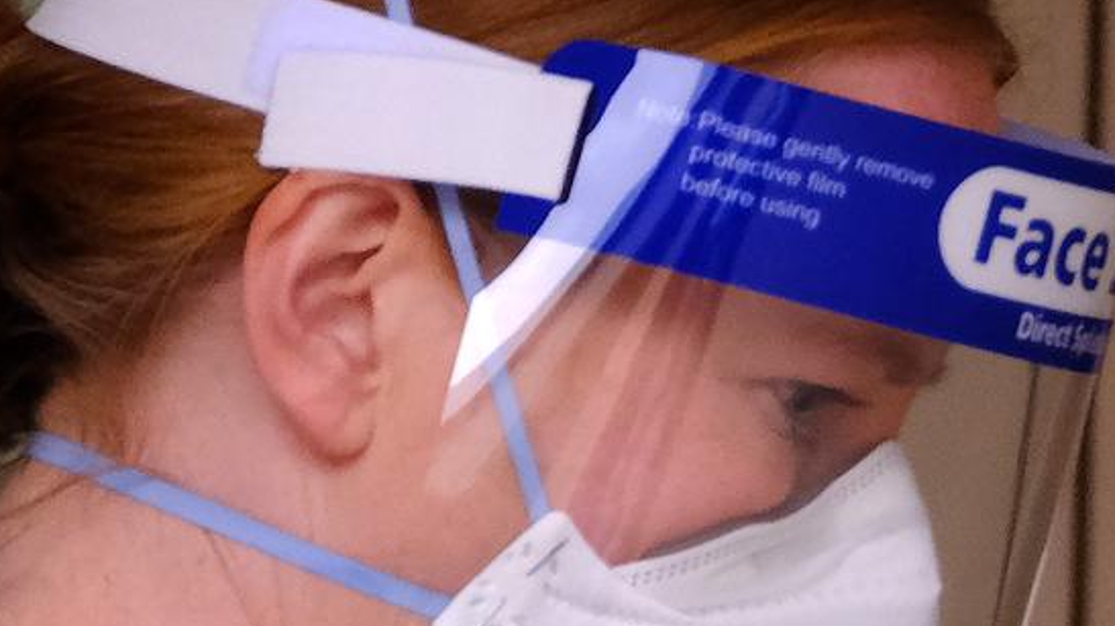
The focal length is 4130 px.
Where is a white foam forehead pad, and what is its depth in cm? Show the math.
Location: (575, 221)
Endpoints: (445, 412), (687, 60)
Size in pixels = √((687 − 445)² + (412 − 60)²) = 427 px
Real size ≈ 8.7 cm
Distance = focal length × real size ÷ size in pixels = 4130 × 8.7 ÷ 427 = 84.1 cm
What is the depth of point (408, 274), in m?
0.836
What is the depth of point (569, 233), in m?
0.839
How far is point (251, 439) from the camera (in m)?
0.834
